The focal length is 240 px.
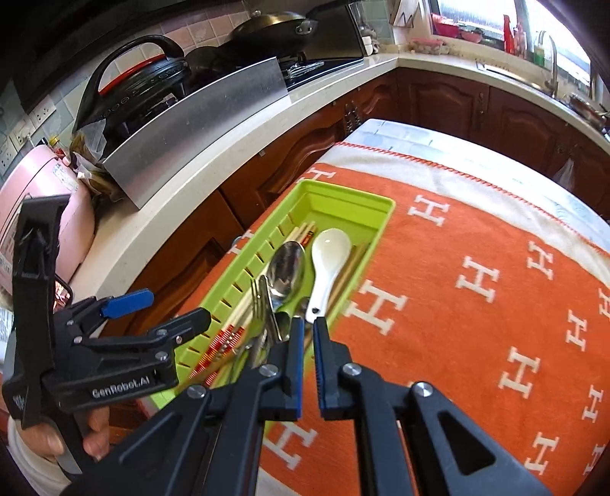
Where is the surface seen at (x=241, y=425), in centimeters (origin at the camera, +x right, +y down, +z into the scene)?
(-1.8, 4.6, 5.2)

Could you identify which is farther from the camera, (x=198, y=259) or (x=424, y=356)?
(x=198, y=259)

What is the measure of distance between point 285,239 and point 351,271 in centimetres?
9.0

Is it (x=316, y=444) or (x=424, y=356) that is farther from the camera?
(x=424, y=356)

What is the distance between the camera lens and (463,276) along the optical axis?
8.08 inches

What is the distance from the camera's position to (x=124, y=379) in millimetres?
78

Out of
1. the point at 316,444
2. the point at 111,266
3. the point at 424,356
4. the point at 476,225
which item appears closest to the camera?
the point at 316,444

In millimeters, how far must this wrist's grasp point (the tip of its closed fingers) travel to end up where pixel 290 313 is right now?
100

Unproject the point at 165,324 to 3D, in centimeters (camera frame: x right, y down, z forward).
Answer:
(-8.9, 3.9, 12.5)

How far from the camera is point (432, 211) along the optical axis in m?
0.259

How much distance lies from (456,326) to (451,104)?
2.774 ft

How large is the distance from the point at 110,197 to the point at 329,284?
367 mm

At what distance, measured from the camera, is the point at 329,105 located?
0.422m

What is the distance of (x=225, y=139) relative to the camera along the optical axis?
302 mm

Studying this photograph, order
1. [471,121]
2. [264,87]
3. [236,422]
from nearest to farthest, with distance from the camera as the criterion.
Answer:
[236,422] → [264,87] → [471,121]

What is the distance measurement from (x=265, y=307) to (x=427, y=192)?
0.840 feet

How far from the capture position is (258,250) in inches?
9.69

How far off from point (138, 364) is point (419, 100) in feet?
3.345

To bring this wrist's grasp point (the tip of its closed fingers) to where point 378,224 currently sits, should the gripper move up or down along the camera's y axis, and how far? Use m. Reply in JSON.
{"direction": "up", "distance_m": 0.081}

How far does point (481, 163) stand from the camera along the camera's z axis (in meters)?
0.296

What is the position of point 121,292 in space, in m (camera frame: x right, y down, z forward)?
(-0.228, 0.037, 0.221)

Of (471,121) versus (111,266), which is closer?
(111,266)

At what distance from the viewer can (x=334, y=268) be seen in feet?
0.767

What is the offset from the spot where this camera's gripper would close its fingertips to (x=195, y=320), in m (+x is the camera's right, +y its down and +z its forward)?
(-0.078, 0.004, 0.019)

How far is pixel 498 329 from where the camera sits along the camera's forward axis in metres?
0.164

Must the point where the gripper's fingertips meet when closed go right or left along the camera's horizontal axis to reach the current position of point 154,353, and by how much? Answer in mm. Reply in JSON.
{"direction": "left", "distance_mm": 81}

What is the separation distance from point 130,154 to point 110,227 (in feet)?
0.420
